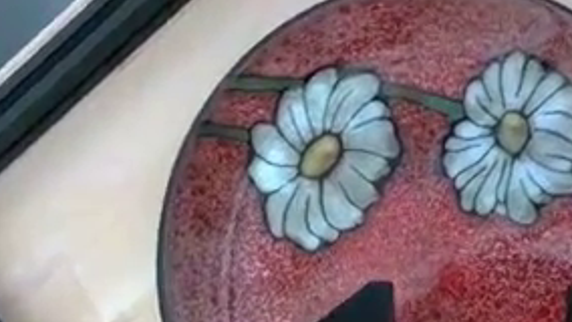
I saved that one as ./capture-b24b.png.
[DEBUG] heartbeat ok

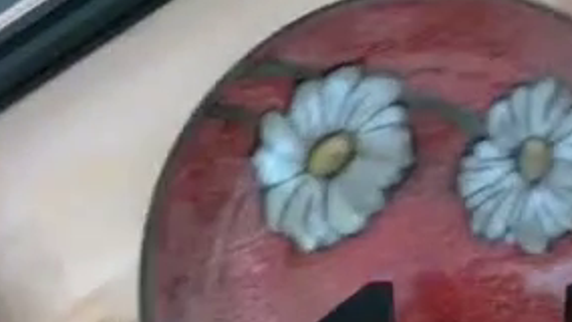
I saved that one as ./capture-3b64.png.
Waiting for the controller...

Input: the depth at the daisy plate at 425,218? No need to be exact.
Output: 10 inches
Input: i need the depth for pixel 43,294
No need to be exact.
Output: 12 inches
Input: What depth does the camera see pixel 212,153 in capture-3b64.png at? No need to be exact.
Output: 11 inches
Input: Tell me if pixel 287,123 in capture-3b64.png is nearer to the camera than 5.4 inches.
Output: no
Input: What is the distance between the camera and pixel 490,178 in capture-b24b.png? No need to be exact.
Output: 10 inches
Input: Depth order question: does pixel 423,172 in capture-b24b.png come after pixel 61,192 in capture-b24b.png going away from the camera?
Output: no
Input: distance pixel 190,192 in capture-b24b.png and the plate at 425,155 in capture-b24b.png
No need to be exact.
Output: 4 inches
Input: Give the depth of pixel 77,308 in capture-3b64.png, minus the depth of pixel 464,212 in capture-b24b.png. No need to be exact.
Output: 2 inches
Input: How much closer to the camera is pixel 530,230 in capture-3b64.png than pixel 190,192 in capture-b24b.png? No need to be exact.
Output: 2 inches
